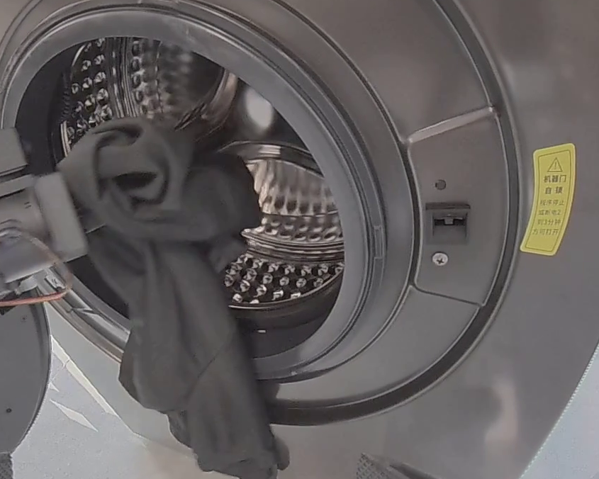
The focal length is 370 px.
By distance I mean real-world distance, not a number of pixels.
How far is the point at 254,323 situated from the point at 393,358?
16.1 cm

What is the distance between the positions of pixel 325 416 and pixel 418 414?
0.089 meters

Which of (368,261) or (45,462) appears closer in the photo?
(368,261)

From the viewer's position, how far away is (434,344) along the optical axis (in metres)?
0.243

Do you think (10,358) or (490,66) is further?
(10,358)

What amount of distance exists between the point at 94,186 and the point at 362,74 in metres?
0.153

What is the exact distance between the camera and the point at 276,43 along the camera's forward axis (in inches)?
6.44

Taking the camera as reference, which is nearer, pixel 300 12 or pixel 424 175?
pixel 300 12

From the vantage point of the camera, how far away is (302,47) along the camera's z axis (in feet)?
0.541

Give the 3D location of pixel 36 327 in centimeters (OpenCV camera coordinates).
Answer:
(-28.9, 9.9, 33.3)

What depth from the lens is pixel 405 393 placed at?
0.276 m

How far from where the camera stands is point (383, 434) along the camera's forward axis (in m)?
0.314

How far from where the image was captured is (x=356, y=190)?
197 mm

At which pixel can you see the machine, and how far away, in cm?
(189,397), 28.0 cm

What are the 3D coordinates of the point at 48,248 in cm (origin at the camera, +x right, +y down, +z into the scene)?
(-13.6, 0.3, 17.1)

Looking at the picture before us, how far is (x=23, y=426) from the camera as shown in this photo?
1.097 feet

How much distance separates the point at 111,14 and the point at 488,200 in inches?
8.25

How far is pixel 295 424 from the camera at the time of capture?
13.52 inches
